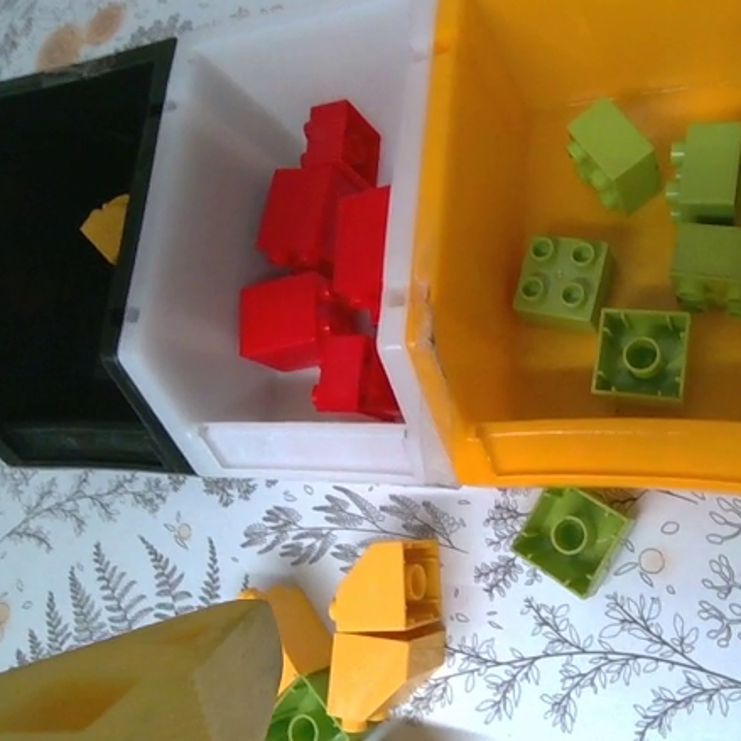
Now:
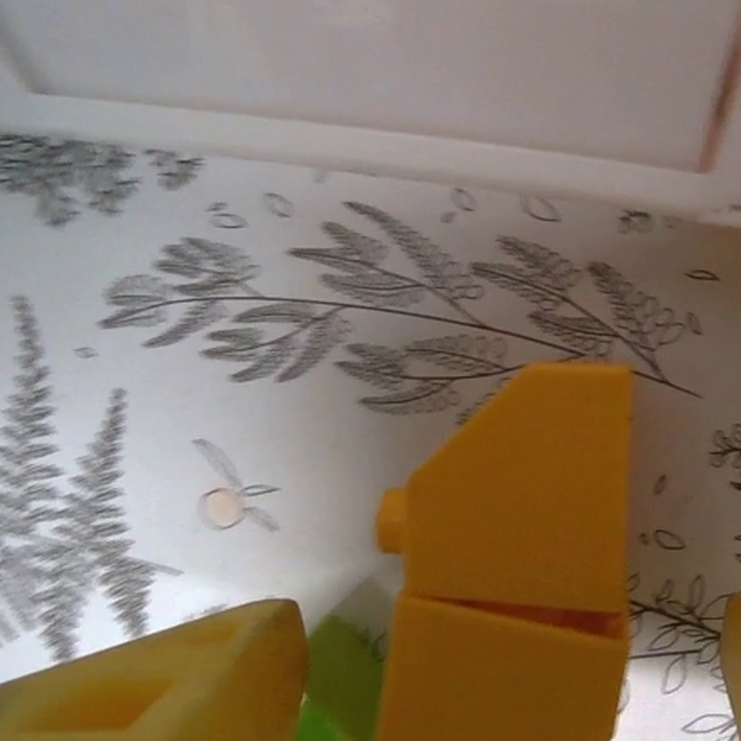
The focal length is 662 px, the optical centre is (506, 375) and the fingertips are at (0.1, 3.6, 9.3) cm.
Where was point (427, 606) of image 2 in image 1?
[345, 636]
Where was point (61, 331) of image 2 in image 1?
[225, 551]
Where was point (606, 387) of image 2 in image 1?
[395, 549]
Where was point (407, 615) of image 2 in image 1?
[338, 640]
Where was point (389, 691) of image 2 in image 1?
[333, 671]
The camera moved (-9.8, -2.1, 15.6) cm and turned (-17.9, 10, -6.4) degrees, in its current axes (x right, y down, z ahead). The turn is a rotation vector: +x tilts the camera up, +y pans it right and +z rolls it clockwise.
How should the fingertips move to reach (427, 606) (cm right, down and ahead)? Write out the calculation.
In image 1: (345, 636)
Lens distortion: small
Without the rotation = (345, 636) rotated by (17.9, -10, 6.4) degrees = (214, 400)
Disparity in x = 214 − 427 = -213 px
Pixels from centre = 214 − 506 = -292 px
Depth = (focal length × move right − pixels from centre × move ahead) / disparity = (662 × (-9.8) − (-292) × 15.6) / (-213) = (-6487.6 − (-4555.2)) / (-213) = -1932.4 / (-213) = 9.1 cm
Right of the camera = (x − centre x) × depth / focal length = (427 − 506) × 9.1 / 662 = -1.1 cm
Down from the camera = (y − centre y) × depth / focal length = (606 − 375) × 9.1 / 662 = 3.2 cm
Offset = (right, down, depth) − fingertips = (-1.1, 3.2, 9.1) − (0.1, 3.6, 9.3) = (-1.2, -0.4, -0.2) cm
Between the fingers? yes
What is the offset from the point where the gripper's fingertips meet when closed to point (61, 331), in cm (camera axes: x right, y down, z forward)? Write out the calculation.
In image 1: (225, 551)
Lens distortion: small, but the shift is too small to rely on once the turn is undone
Depth ≈ 12.8 cm
Right of the camera = (x − centre x) × depth / focal length = (61 − 506) × 12.8 / 662 = -8.6 cm
Down from the camera = (y − centre y) × depth / focal length = (331 − 375) × 12.8 / 662 = -0.9 cm
Offset = (right, down, depth) − fingertips = (-8.6, -0.9, 12.8) − (0.1, 3.6, 9.3) = (-8.7, -4.5, 3.5) cm
Between the fingers? no
